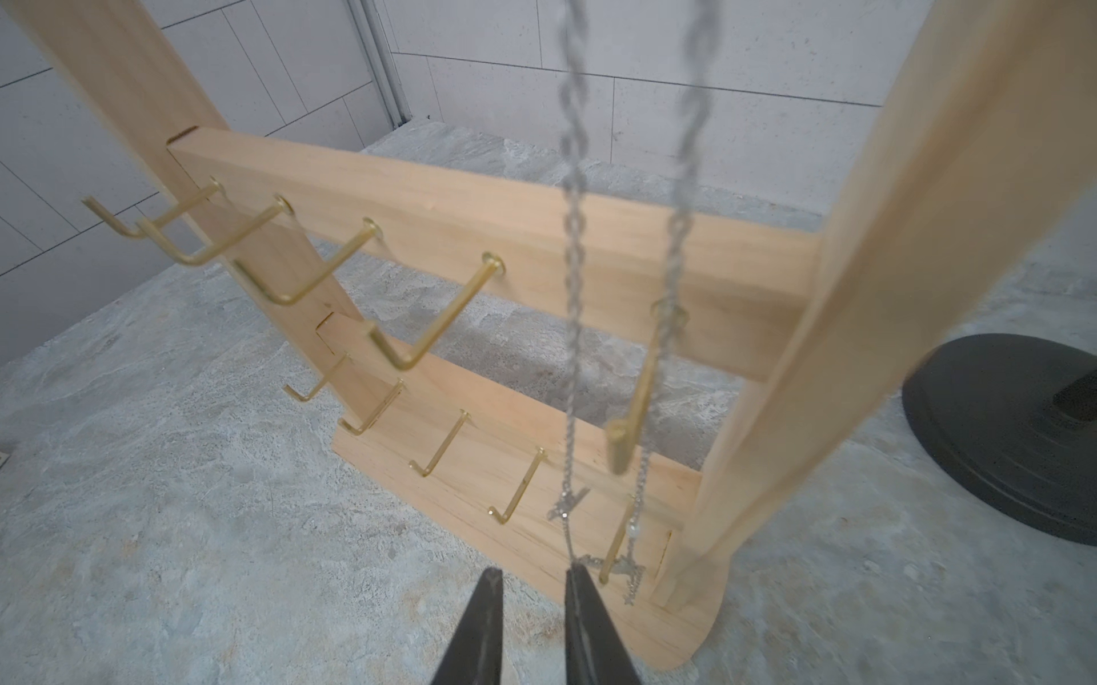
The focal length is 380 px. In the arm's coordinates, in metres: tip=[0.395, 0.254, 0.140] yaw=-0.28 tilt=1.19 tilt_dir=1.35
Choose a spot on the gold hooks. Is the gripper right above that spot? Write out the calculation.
Gold hooks: pixel (441, 321)
Going straight down, the gripper lands at: (569, 653)
Offset right in the image ≈ -0.014 m
Offset up in the image ≈ 0.038 m
Image right, in the arm's axes = (cos(yaw), sin(yaw)) = (cos(-0.28), sin(-0.28)) = (0.961, -0.276)
Image up, in the arm's axes = (-sin(yaw), cos(yaw)) = (0.276, 0.961)
Move = offset right × image right + offset up × image up = -0.014 × (0.961, -0.276) + 0.038 × (0.276, 0.961) = (-0.003, 0.040) m
Target = tip + move = (0.395, 0.254) + (-0.003, 0.040) = (0.392, 0.294) m
Length of the move = √((-0.003)² + 0.040²) = 0.040 m
Lined up (within 0.02 m)? 0.040 ≥ 0.02, so no
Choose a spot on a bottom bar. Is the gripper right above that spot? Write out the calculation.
Bottom bar: pixel (504, 403)
Going straight down, the gripper lands at: (569, 653)
Offset right in the image ≈ -0.017 m
Offset up in the image ≈ 0.070 m
Image right, in the arm's axes = (cos(yaw), sin(yaw)) = (cos(-0.28), sin(-0.28)) = (0.961, -0.276)
Image up, in the arm's axes = (-sin(yaw), cos(yaw)) = (0.276, 0.961)
Move = offset right × image right + offset up × image up = -0.017 × (0.961, -0.276) + 0.070 × (0.276, 0.961) = (0.003, 0.072) m
Target = tip + move = (0.395, 0.254) + (0.003, 0.072) = (0.398, 0.326) m
Length of the move = √(0.003² + 0.072²) = 0.072 m
Lined up (within 0.02 m)? 0.072 ≥ 0.02, so no
